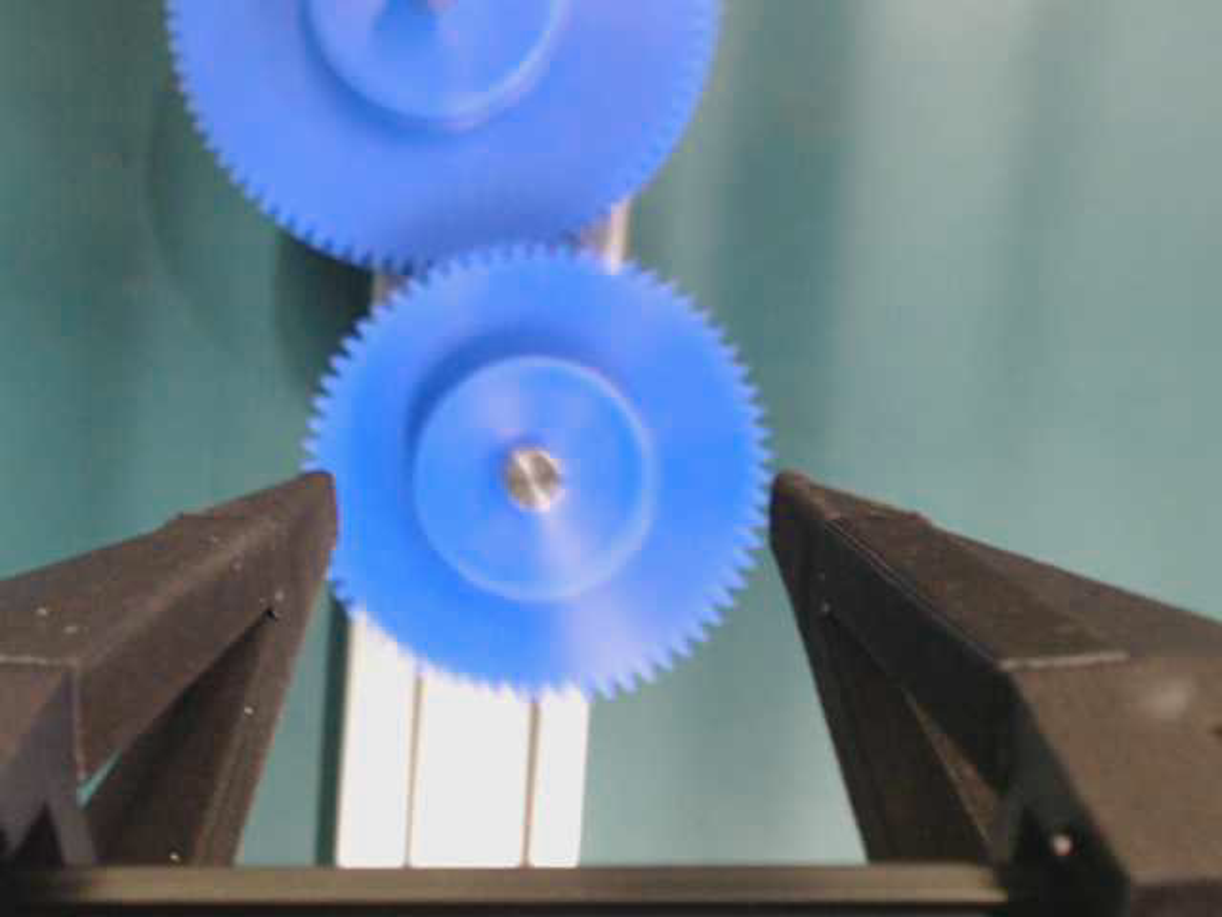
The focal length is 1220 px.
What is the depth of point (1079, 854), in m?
0.074
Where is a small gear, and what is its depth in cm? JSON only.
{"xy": [541, 434], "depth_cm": 22.3}
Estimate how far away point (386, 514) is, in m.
0.233
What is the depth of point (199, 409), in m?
0.311
